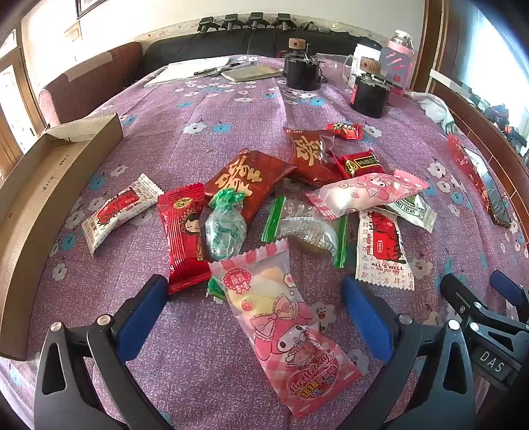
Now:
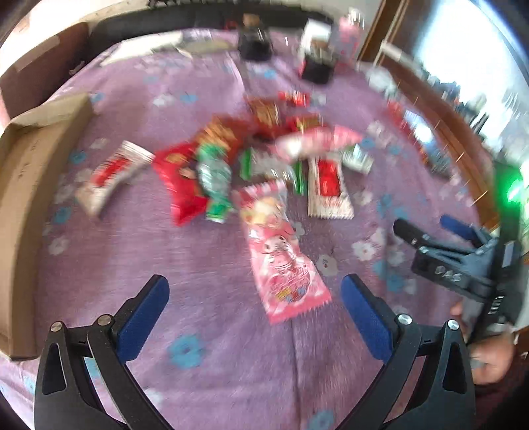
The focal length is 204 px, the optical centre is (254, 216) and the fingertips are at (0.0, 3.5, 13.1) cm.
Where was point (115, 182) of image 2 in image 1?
[117, 221]
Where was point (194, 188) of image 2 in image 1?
[197, 247]
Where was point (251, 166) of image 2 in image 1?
[279, 222]
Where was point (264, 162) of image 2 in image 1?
[299, 218]
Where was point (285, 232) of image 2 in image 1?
[304, 318]
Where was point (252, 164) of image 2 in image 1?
[279, 219]
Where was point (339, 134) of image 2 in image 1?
[399, 180]
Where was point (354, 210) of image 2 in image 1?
[414, 281]
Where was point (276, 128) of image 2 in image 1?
[321, 170]
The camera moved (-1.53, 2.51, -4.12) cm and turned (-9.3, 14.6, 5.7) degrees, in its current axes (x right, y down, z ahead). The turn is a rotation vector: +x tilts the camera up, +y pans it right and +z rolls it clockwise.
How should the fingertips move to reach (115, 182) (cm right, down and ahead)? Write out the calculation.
In image 1: (117, 221)
Lens distortion: significant, but it mostly cancels in the depth
Without the rotation = (117, 221) rotated by (9.3, -14.6, -5.7) degrees = (23, 205)
Parallax in x = 23 - 115 = -92 px
Pixels from centre = 23 - 254 = -231 px
Depth = (focal length × move right - pixels from centre × move ahead) / parallax = (204 × (-1.53) - (-231) × (-4.12)) / (-92) = (-312.12 - 951.72) / (-92) = -1263.84 / (-92) = 13.7 cm
Right of the camera ≈ -11.3 cm
Down from the camera ≈ -2.8 cm
From the fingertips = (right, down, depth) - fingertips = (-11.3, -2.8, 13.7) - (0.0, 3.5, 13.1) = (-11.3, -6.3, 0.6) cm
Would the fingertips close on that exact spot? no
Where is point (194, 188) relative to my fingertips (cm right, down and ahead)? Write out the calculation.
In image 1: (197, 247)
Lens distortion: small
Without the rotation = (197, 247) rotated by (9.3, -14.6, -5.7) degrees = (139, 224)
Parallax in x = 139 - 194 = -55 px
Pixels from centre = 139 - 254 = -115 px
Depth = (focal length × move right - pixels from centre × move ahead) / parallax = (204 × (-1.53) - (-115) × (-4.12)) / (-55) = (-312.12 - 473.8) / (-55) = -785.92 / (-55) = 14.3 cm
Right of the camera ≈ -4.4 cm
Down from the camera ≈ -2.1 cm
From the fingertips = (right, down, depth) - fingertips = (-4.4, -2.1, 14.3) - (0.0, 3.5, 13.1) = (-4.4, -5.6, 1.2) cm
Would the fingertips close on that exact spot? no
